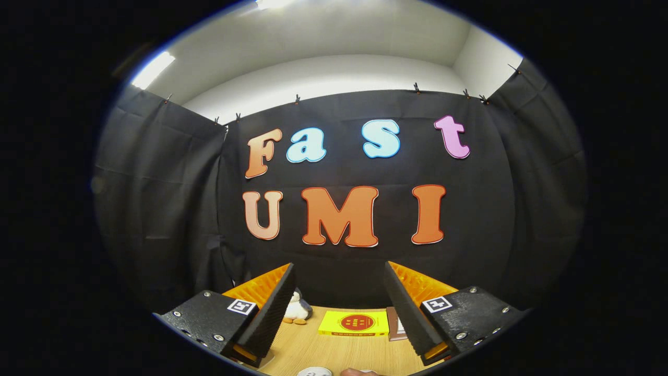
The estimated depth of the spot at 280,211 from the camera is eighty-five centimetres.
Seen from the camera, the spot at 240,260 lies at a depth of ninety-one centimetres.
Between the spot at 351,286 and the small penguin toy at 297,308, the more distant from the lens is the spot at 351,286.
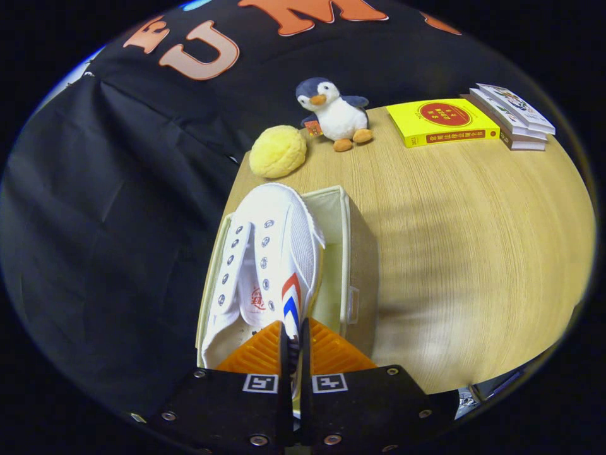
The estimated depth of the yellow book at 442,123 from the camera is thirty-two centimetres.
Seen from the camera, the open beige fabric storage box at 348,253 lies at a depth of seventeen centimetres.
Between the spot at 356,318 and the yellow fluffy ball at 278,151, the more distant from the lens is the yellow fluffy ball at 278,151.
